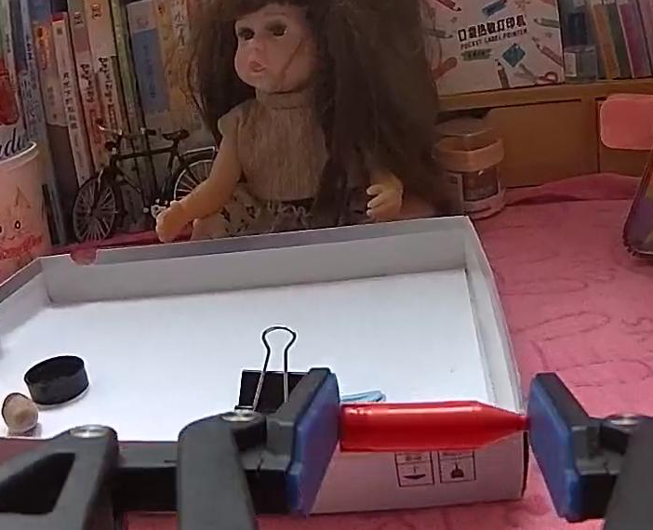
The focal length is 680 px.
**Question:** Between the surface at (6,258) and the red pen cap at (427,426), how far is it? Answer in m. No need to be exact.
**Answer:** Approximately 0.52 metres

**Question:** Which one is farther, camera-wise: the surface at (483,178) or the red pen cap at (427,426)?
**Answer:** The surface at (483,178)

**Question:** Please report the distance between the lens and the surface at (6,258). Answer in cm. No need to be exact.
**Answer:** Approximately 56 centimetres

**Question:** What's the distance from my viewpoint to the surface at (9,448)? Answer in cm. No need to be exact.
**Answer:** Approximately 24 centimetres

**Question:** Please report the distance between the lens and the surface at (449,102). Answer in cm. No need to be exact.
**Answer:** Approximately 55 centimetres

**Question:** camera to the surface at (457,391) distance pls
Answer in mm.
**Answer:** Approximately 296 millimetres

